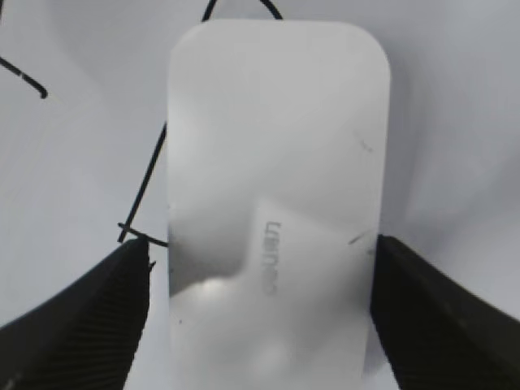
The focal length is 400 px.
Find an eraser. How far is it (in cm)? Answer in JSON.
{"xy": [276, 162], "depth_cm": 11.0}
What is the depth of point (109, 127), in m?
0.15
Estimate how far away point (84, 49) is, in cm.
14.0
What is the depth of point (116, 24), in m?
0.14
